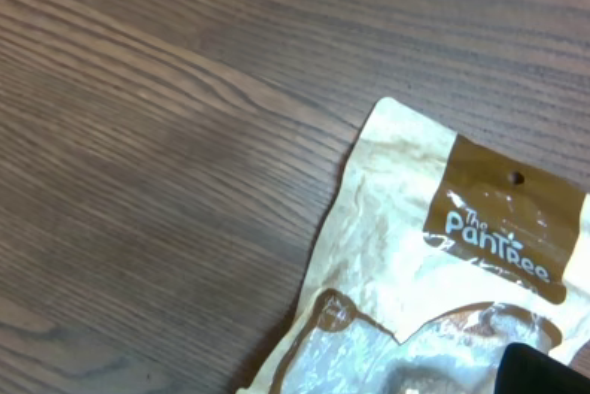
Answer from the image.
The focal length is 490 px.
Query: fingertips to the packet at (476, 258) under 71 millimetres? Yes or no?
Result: no
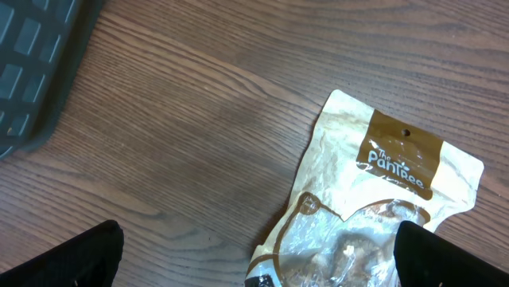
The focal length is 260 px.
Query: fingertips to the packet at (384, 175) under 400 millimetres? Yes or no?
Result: yes
